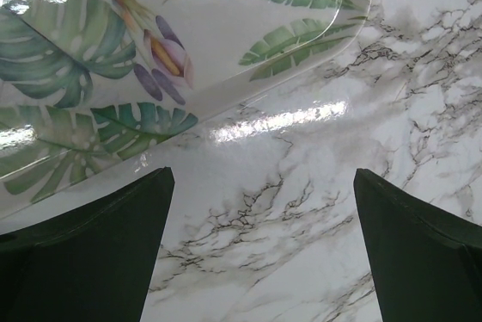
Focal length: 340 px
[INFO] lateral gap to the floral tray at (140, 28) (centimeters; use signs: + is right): -6.1
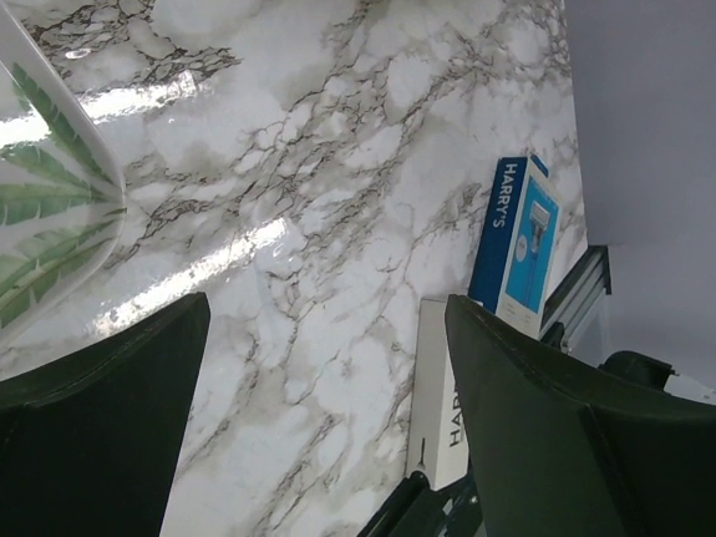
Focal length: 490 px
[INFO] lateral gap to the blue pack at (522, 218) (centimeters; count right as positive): 19.2
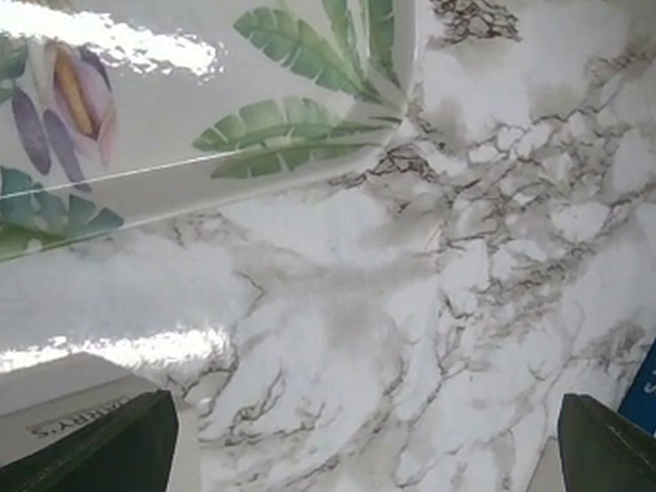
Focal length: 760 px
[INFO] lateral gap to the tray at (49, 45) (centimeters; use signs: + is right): -8.5
